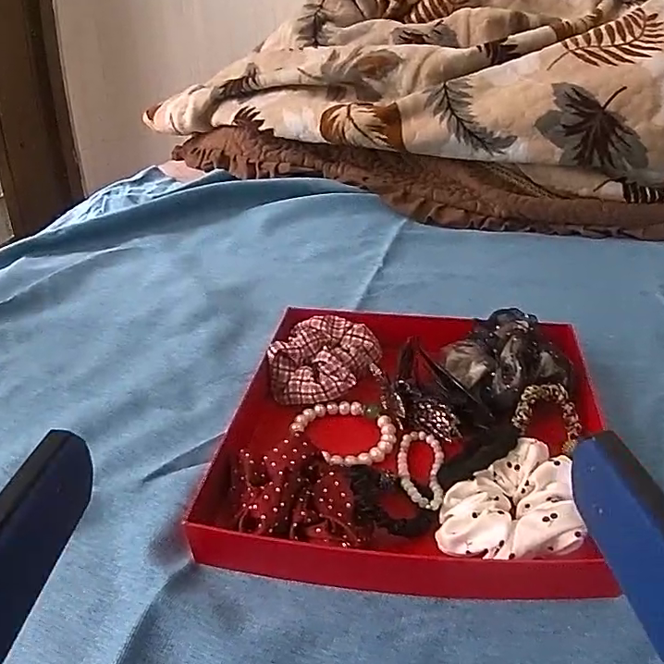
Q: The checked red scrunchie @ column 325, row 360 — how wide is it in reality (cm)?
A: 8.9 cm
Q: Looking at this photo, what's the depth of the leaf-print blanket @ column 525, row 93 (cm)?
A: 65.0 cm
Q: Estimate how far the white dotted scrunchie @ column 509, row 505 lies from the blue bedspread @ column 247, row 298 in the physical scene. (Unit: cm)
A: 35.5 cm
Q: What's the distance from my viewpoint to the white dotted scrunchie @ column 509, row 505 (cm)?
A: 27.9 cm
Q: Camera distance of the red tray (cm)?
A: 25.2 cm
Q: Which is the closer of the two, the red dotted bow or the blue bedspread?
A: the red dotted bow
